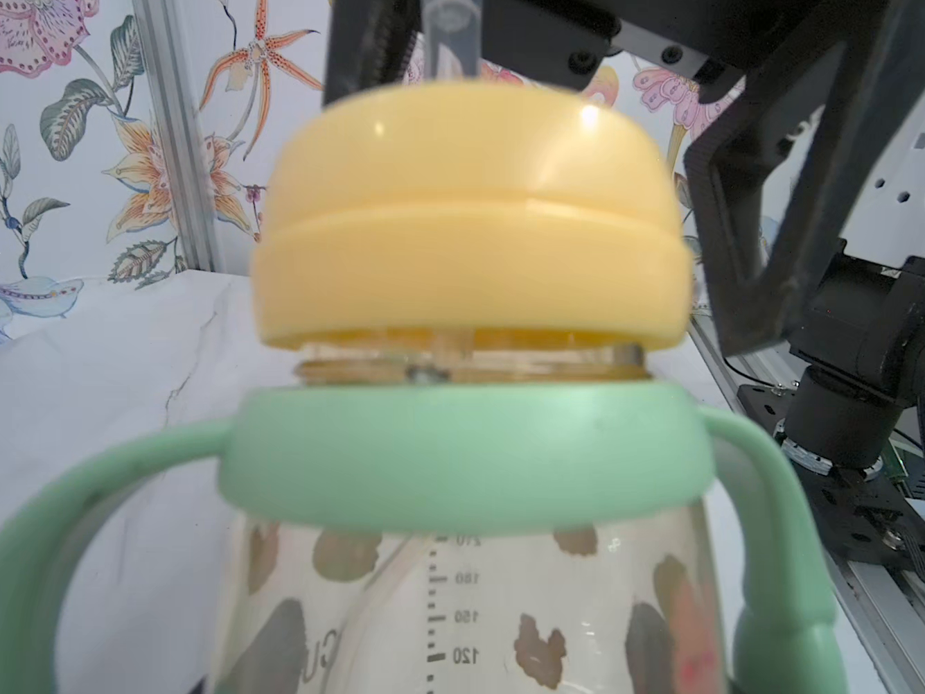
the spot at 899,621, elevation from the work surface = 0.000 m
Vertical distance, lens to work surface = 0.215 m
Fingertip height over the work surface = 0.127 m
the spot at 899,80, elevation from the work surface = 0.224 m
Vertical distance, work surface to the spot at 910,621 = 0.000 m
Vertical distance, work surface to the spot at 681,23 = 0.238 m
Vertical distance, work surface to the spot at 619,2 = 0.240 m
